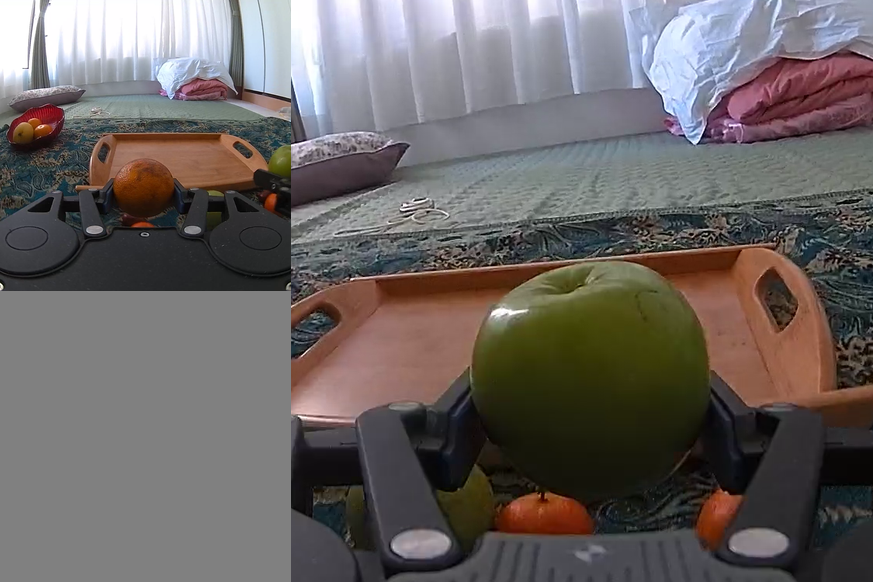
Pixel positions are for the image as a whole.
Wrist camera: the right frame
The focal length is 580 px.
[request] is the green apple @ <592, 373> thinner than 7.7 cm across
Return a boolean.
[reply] True
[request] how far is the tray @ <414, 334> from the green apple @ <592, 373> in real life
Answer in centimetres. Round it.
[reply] 34 cm.
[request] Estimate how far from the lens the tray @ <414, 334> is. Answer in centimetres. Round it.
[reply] 42 cm.
